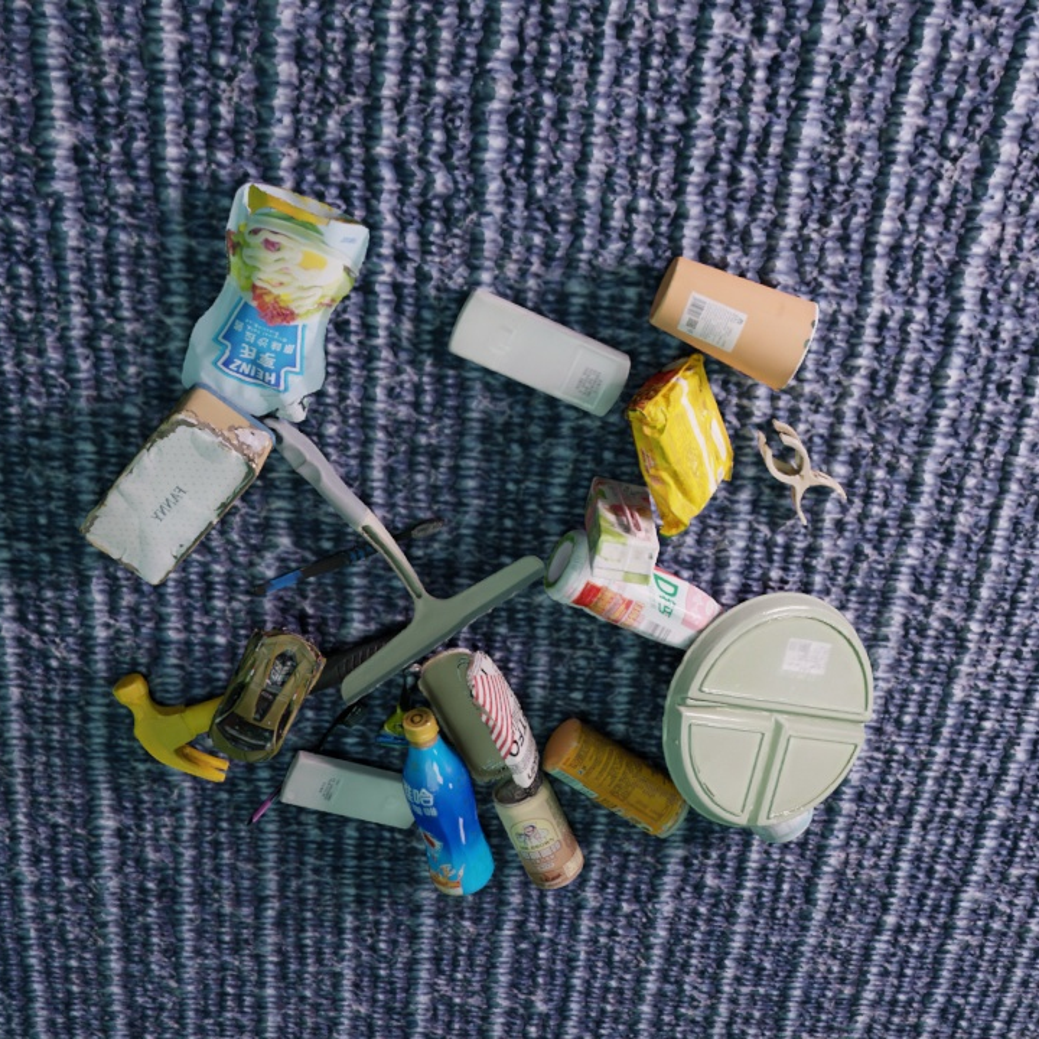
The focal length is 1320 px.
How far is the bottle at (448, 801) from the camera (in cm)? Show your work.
Edges: (415, 708), (468, 894)
Actual span across the line of sight: about 18.5 cm
Apparent span = sqrt((468 - 415)^2 + (894 - 708)^2) = 193 px
Distance from the camera = focal length * actual span / apparent span = 1320 * 18.5 / 193 = 126.5 cm
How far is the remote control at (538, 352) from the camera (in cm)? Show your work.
Edges: (458, 316), (622, 391)
Actual span across the line of sight: about 15.0 cm
Apparent span = sqrt((622 - 458)^2 + (391 - 316)^2) = 180 px
Distance from the camera = focal length * actual span / apparent span = 1320 * 15.0 / 180 = 110.0 cm
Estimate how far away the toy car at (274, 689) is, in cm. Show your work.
Edges: (296, 634), (233, 760)
Actual span across the line of sight: about 12.7 cm
Apparent span = sqrt((296 - 233)^2 + (760 - 634)^2) = 141 px
Distance from the camera = focal length * actual span / apparent span = 1320 * 12.7 / 141 = 118.9 cm
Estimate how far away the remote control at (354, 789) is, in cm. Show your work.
Edges: (282, 787), (413, 816)
Actual span across the line of sight: about 13.1 cm
Apparent span = sqrt((413 - 282)^2 + (816 - 787)^2) = 134 px
Distance from the camera = focal length * actual span / apparent span = 1320 * 13.1 / 134 = 129.0 cm
